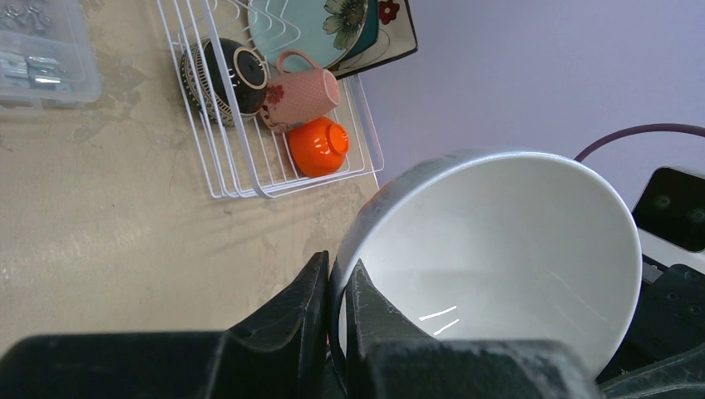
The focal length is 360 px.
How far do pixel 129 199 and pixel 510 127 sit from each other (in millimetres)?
684

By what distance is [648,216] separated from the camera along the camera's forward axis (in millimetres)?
230

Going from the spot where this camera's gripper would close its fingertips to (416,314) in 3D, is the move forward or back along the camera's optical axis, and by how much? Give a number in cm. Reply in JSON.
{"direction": "forward", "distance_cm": 2.3}

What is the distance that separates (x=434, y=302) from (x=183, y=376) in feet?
0.516

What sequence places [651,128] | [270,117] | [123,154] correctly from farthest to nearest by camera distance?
[651,128] > [270,117] > [123,154]

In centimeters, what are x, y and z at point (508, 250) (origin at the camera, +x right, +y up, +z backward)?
(7.3, -2.4, -17.3)

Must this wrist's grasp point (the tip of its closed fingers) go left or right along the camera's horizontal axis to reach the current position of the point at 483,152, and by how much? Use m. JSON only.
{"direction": "right", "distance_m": 0.052}

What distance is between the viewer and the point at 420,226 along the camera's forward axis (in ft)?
0.534

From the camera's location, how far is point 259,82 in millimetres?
453

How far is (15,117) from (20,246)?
11.2cm

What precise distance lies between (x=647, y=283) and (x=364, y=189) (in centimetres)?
61.5

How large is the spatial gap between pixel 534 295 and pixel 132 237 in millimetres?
375

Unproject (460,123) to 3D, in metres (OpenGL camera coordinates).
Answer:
(0.227, 0.170, -0.787)

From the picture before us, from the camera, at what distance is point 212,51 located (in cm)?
41.6

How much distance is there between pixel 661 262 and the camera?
0.207 m

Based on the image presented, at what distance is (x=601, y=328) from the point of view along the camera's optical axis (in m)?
0.155

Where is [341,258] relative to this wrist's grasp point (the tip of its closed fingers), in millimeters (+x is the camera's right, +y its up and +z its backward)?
(2, 5, 27)

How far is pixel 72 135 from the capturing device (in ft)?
1.119

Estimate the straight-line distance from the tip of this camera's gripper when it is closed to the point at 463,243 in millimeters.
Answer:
64

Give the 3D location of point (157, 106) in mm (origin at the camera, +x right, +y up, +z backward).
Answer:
(-235, 111, -420)

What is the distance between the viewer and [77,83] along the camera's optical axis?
0.326 m

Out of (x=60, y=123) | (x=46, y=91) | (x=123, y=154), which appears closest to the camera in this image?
(x=46, y=91)

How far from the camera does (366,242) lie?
116mm

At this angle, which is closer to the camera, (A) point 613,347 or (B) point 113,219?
(A) point 613,347

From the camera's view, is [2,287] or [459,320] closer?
[459,320]

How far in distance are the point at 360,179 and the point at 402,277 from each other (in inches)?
24.61

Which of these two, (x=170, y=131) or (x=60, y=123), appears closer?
(x=60, y=123)
